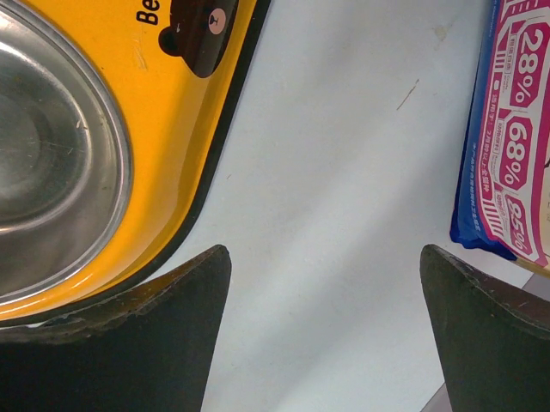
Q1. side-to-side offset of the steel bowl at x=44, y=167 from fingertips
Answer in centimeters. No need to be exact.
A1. For the steel bowl at x=44, y=167: 14 cm left.

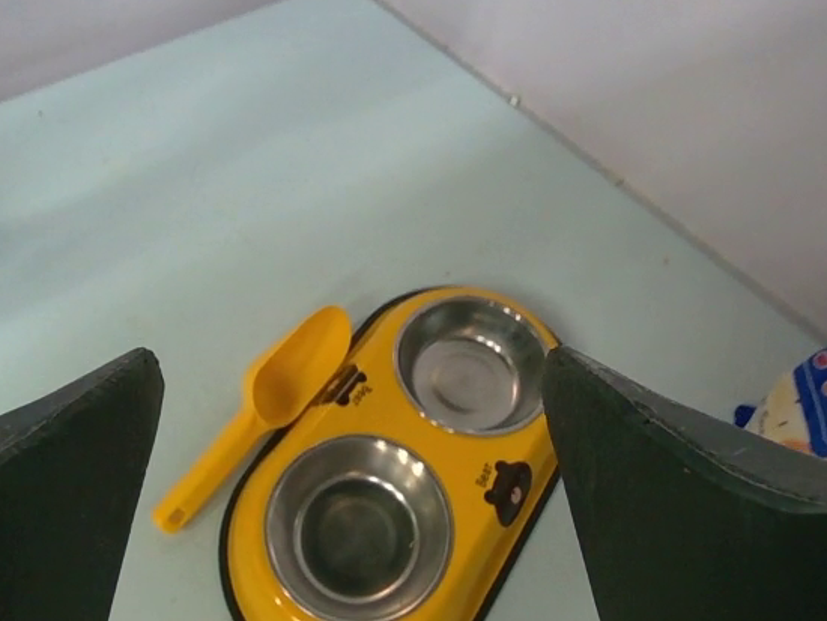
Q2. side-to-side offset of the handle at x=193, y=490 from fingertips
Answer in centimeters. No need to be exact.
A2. For the handle at x=193, y=490: 12 cm left.

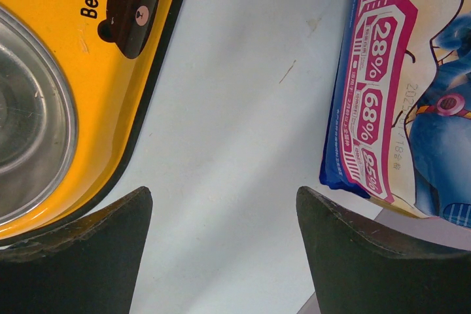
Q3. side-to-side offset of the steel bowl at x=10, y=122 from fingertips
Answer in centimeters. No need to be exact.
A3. For the steel bowl at x=10, y=122: 14 cm left.

